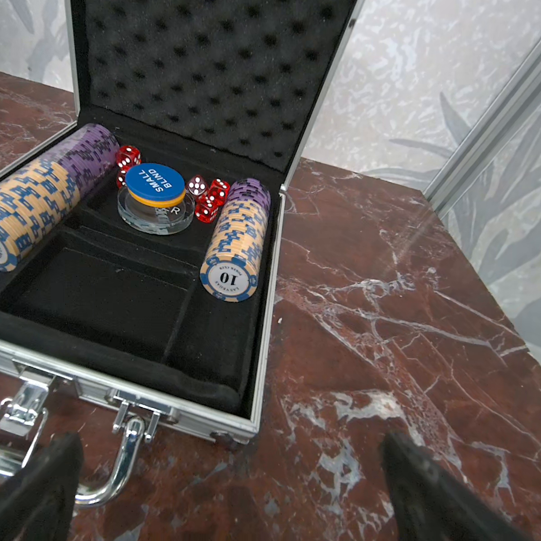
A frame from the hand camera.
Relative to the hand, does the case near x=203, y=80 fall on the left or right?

left

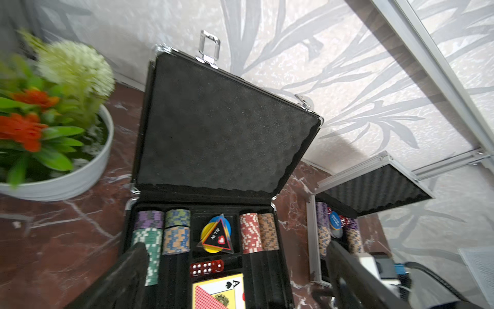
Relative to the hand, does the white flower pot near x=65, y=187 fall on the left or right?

left

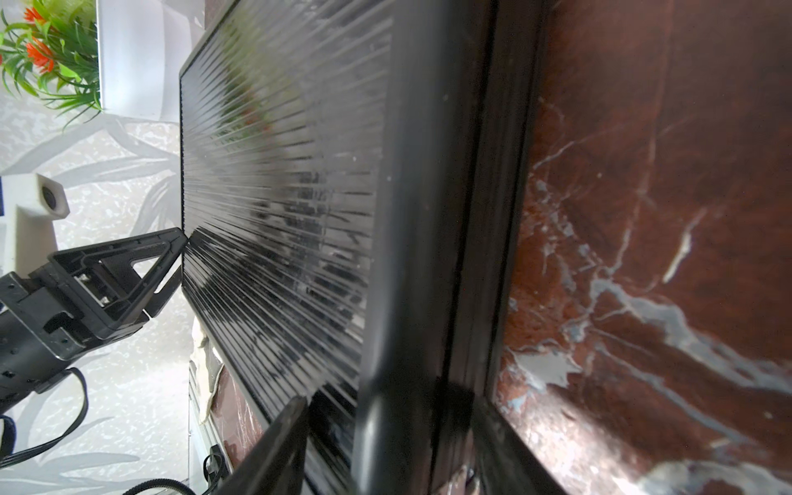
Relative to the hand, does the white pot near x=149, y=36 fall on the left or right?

left

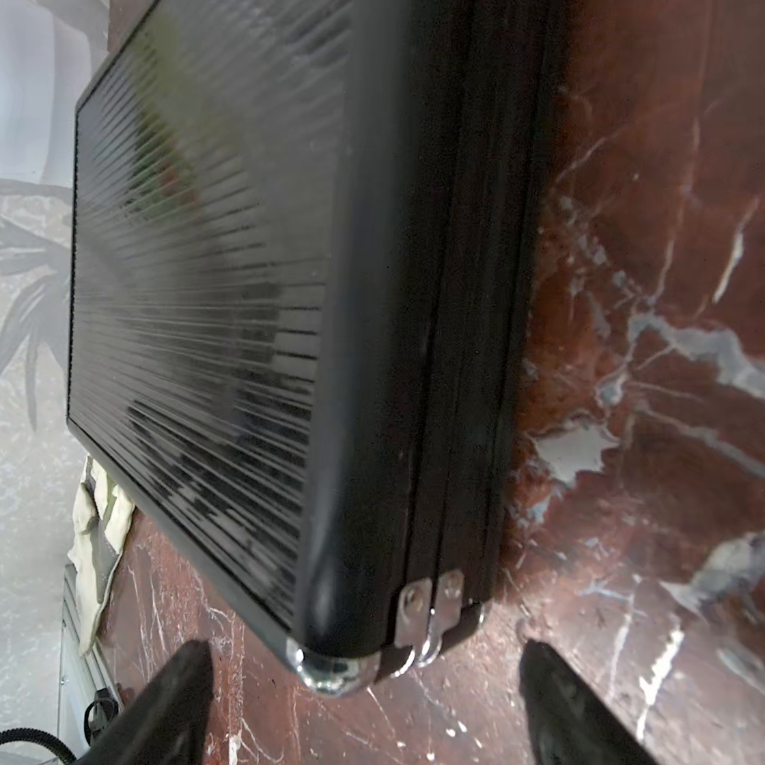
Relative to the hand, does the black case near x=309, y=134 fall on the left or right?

left

